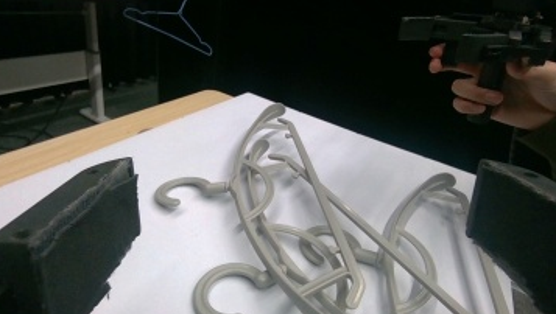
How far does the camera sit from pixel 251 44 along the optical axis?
4.389 ft

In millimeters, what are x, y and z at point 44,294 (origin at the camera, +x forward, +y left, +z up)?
(54, 38, -22)

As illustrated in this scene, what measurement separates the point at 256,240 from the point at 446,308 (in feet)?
0.63

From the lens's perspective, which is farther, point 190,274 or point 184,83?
point 184,83

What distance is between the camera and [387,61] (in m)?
1.06

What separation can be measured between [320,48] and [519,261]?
1177mm

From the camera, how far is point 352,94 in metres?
1.15

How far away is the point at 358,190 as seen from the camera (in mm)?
475

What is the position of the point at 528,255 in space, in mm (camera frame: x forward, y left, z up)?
(74, -54, -21)

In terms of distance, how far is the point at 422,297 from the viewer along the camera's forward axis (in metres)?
0.31

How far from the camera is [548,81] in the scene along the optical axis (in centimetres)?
33.9

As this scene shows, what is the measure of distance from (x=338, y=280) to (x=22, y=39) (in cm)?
209.0

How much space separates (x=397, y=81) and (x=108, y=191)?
1102mm

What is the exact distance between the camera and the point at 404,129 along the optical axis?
43.01 inches

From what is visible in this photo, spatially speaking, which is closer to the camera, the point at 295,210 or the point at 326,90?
the point at 295,210

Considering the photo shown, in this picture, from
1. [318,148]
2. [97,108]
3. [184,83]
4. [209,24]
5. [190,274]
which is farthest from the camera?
[97,108]

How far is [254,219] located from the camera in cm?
37.7
